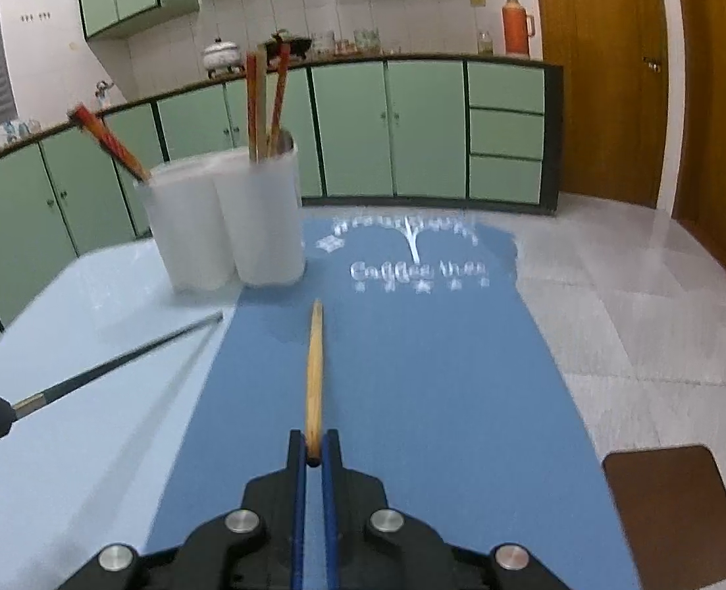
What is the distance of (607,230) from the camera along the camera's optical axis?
179.0cm

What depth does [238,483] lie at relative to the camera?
196 mm

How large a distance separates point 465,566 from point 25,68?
268.8 centimetres

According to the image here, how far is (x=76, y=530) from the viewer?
0.518 ft

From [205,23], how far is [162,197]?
2.602 metres

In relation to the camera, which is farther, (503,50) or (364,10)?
(364,10)

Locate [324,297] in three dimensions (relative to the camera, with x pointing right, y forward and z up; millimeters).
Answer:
(-34, 356, -3)

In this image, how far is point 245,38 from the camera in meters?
2.127

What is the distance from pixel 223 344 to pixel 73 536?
187mm

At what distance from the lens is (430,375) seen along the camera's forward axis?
0.874ft

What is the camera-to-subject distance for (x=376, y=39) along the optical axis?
171.8 cm

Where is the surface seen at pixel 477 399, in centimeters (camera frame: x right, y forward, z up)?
(7.4, 24.5, -6.4)

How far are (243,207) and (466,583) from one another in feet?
1.081

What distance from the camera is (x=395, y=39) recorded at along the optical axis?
6.639 ft

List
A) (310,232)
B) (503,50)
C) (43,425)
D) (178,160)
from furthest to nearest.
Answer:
1. (178,160)
2. (503,50)
3. (310,232)
4. (43,425)

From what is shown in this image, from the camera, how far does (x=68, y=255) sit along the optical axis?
1409 mm

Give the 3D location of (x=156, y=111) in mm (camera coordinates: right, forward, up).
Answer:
(-1138, 1938, 1102)

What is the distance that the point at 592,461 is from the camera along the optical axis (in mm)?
197

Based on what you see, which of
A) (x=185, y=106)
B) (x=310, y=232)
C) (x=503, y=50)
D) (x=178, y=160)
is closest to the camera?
(x=310, y=232)

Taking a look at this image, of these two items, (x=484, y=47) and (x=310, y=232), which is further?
(x=484, y=47)

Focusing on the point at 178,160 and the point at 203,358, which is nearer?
the point at 203,358

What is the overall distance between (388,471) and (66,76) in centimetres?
278.3

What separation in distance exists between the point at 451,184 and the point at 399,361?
71.40 inches
